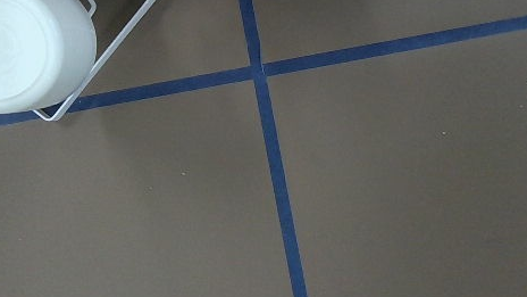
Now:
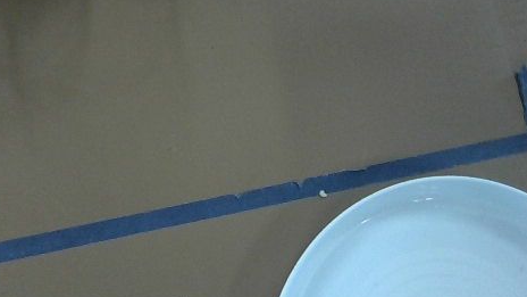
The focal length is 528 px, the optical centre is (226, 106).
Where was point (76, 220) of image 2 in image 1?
[460, 23]
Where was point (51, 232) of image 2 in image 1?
[445, 30]
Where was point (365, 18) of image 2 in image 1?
out of view
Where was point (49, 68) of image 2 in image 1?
out of view
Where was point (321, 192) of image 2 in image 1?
out of view
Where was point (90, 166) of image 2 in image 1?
out of view
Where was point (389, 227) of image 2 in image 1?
out of view
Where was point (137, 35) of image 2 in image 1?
out of view
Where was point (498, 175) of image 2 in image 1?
out of view
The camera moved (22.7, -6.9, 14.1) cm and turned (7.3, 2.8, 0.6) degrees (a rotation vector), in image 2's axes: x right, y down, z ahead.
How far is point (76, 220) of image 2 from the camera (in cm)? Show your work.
In image 1: (460, 23)
Lens distortion: small
Without the rotation = (460, 23) rotated by (-7.3, -2.8, -0.6) degrees = (427, 90)
Shift in x = 427 - 76 = 351 px
Pixels from centre = 427 - 226 = 201 px
Depth = (focal length * move right - pixels from centre * move ahead) / shift = (528 * 22.7 - 201 * 14.1) / 351 = (11985.6 - 2834.1) / 351 = 9151.5 / 351 = 26.1 cm
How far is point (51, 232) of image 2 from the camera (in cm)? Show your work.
In image 1: (445, 30)
Lens distortion: small
Without the rotation = (445, 30) rotated by (-7.3, -2.8, -0.6) degrees = (413, 96)
Shift in x = 413 - 51 = 362 px
Pixels from centre = 413 - 226 = 187 px
Depth = (focal length * move right - pixels from centre * move ahead) / shift = (528 * 22.7 - 187 * 14.1) / 362 = (11985.6 - 2636.7) / 362 = 9348.9 / 362 = 25.8 cm
